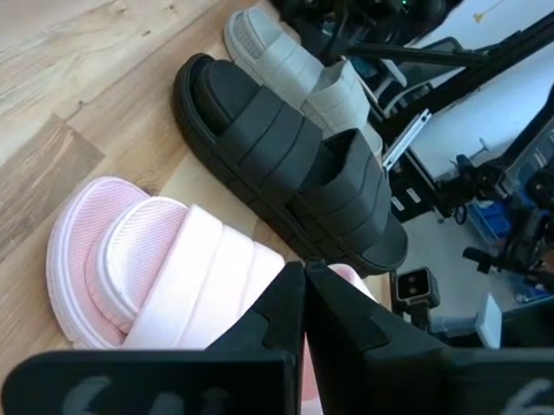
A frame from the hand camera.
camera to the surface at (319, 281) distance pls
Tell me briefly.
Along the camera's viewing axis, the surface at (319, 281) is 89 millimeters out.
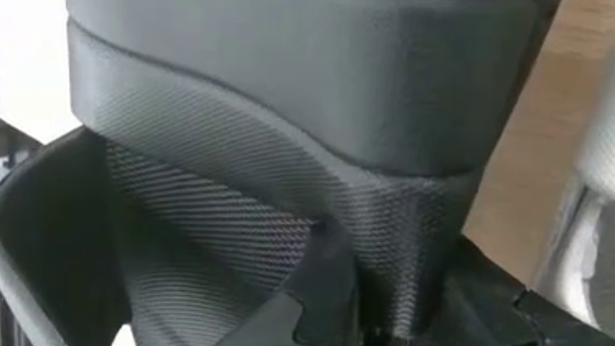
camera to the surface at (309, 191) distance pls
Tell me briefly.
Along the camera's viewing axis, the surface at (309, 191) is 92 millimeters out.
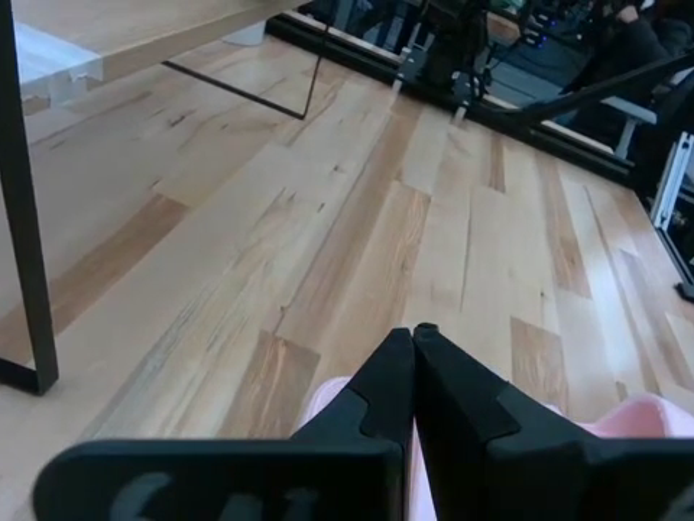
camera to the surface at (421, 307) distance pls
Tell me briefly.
Along the camera's viewing axis, the surface at (421, 307) is 358 millimeters out.
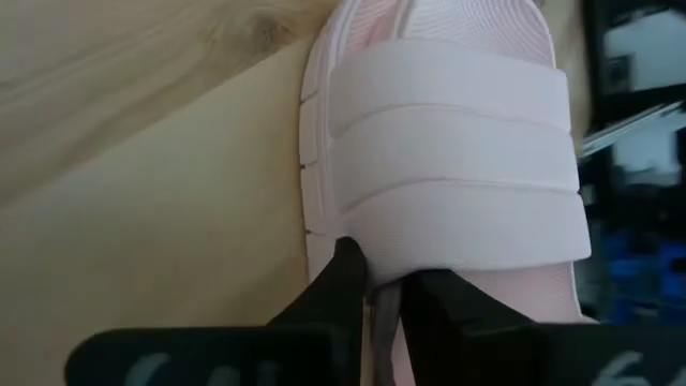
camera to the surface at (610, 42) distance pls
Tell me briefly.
Along the camera's viewing axis, the surface at (610, 42) is 536 millimeters out.
